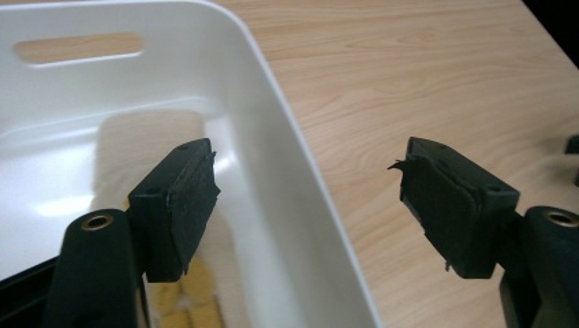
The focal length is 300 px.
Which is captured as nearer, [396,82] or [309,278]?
[309,278]

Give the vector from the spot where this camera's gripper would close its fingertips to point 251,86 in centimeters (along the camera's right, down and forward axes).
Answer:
(-3.8, -5.9, 10.7)

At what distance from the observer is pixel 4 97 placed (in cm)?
19.9

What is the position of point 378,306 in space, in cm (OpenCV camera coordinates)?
(7.2, 11.4, 23.7)

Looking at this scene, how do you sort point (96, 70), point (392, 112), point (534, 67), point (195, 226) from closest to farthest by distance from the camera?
1. point (195, 226)
2. point (96, 70)
3. point (392, 112)
4. point (534, 67)

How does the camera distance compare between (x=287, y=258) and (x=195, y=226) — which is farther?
(x=287, y=258)

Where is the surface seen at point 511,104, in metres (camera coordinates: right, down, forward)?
(0.293, -0.079, 0.388)

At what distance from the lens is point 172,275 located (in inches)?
2.94

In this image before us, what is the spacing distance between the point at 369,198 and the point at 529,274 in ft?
0.695

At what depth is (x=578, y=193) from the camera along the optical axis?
35.3cm

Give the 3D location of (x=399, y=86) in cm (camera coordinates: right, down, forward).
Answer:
(12.8, -9.0, 34.4)

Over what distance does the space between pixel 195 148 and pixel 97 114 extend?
195 millimetres

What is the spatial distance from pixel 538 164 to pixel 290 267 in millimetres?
335

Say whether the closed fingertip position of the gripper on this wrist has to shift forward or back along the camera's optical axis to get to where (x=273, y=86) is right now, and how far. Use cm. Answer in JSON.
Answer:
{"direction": "forward", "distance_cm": 8.4}

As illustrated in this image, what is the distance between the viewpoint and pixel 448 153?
0.089 meters

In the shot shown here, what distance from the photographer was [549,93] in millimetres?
423

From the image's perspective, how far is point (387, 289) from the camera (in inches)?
9.60

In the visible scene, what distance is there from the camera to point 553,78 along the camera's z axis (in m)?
0.442

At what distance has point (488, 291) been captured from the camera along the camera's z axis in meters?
0.268

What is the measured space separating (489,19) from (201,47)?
47.0cm

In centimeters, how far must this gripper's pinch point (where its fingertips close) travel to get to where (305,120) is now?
18.3

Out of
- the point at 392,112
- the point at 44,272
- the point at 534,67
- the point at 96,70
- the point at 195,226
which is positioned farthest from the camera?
the point at 534,67

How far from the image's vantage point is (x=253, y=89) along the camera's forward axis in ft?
0.717

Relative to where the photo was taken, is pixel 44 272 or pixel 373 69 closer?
pixel 44 272

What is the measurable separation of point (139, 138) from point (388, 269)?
0.230m

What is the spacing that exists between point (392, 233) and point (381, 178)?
0.172 ft

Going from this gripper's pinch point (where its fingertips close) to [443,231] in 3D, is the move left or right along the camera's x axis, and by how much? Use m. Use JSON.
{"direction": "right", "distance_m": 0.033}
